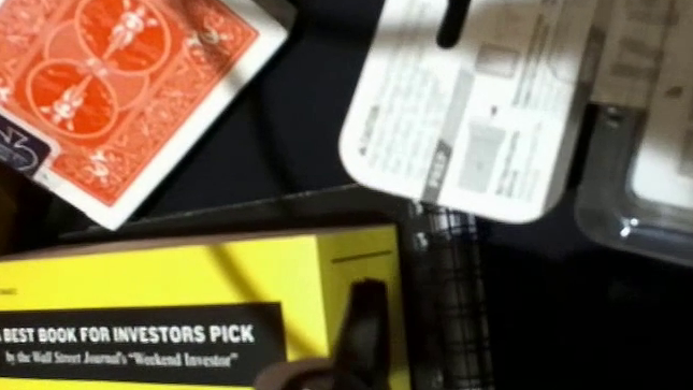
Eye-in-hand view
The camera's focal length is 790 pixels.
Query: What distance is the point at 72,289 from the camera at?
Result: 0.23 metres.
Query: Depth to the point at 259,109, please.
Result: 0.24 metres.
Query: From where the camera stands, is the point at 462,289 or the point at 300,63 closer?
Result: The point at 462,289.
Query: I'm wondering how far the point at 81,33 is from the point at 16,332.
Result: 0.09 metres.
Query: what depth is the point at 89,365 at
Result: 0.22 metres.
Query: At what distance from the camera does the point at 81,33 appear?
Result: 0.23 metres.
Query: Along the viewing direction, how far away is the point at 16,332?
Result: 0.24 metres.
